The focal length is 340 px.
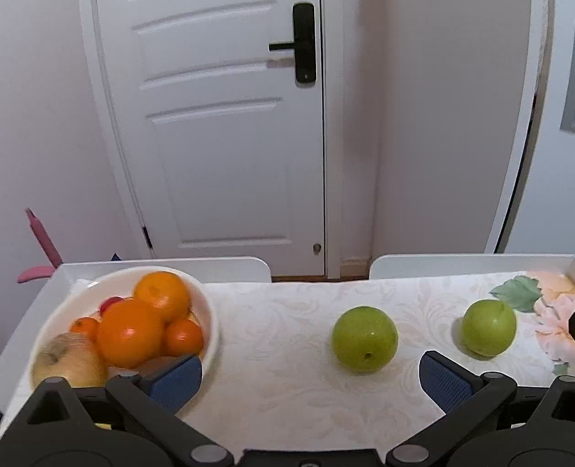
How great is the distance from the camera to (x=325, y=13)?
89.8 centimetres

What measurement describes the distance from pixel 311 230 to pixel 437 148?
31.51 inches

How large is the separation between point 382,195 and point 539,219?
0.771 m

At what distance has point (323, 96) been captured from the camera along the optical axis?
1.061 metres

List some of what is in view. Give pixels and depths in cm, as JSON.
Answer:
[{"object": "desk", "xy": [278, 373], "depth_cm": 27.2}, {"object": "yellowish-brown apple", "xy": [70, 364], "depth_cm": 20.9}]

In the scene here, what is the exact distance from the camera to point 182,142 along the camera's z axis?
3.835 ft

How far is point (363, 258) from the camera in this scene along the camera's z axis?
1.427 metres

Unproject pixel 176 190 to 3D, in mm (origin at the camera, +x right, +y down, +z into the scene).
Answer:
(-429, -174, 1277)

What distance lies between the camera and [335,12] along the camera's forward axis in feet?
2.938

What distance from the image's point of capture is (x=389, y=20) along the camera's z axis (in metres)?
0.830

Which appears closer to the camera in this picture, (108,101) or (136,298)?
(136,298)

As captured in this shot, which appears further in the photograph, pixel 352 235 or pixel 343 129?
pixel 352 235

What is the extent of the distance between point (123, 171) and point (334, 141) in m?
0.805

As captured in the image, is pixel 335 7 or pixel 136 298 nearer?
pixel 136 298

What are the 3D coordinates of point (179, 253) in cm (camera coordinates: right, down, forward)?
(-47.3, 7.8, 144.7)

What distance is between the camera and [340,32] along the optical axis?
93.1 cm

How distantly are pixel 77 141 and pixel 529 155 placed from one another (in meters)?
1.219

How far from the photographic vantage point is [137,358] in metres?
0.237
